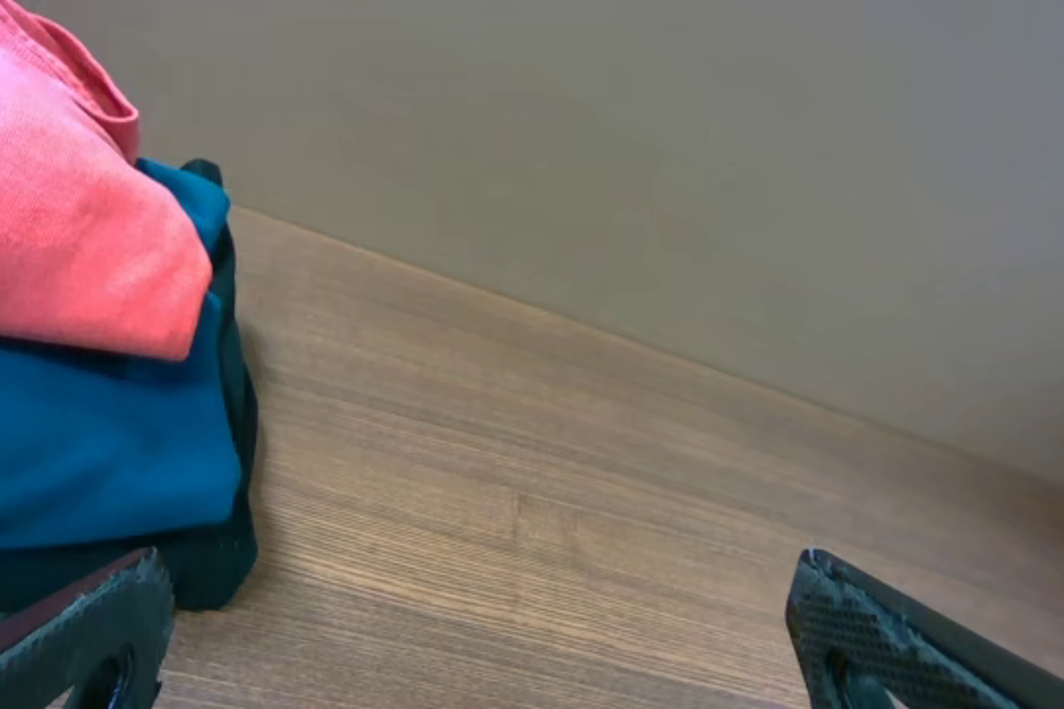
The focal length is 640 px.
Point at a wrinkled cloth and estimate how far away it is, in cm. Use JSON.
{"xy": [36, 444], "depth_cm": 18.4}
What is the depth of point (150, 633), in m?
0.089
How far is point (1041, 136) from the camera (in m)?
0.527
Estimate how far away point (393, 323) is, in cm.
50.3
